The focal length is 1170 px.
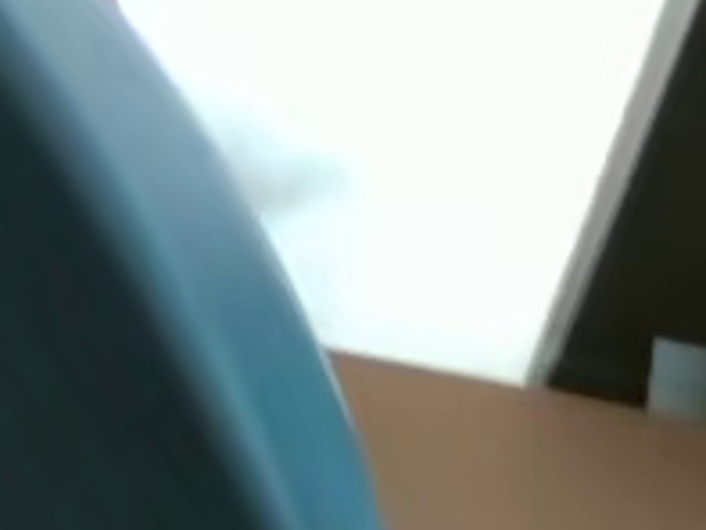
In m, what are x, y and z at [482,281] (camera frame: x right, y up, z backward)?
(0.122, -0.015, -1.091)

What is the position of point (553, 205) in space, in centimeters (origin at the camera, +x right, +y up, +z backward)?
(16.4, 4.8, -94.5)

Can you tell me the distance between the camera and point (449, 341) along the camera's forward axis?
1.229m

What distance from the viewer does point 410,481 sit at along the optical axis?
1.244m

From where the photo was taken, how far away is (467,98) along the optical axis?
2.718 feet

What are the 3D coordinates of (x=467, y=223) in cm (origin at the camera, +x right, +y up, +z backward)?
(9.9, 3.5, -99.4)

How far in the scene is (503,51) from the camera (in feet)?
2.534

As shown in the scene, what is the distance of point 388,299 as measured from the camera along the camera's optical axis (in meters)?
1.159

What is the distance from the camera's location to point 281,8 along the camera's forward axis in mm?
772

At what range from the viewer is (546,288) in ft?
3.532

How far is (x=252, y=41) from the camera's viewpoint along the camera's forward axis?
31.99 inches

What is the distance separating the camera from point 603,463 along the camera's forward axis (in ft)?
4.243
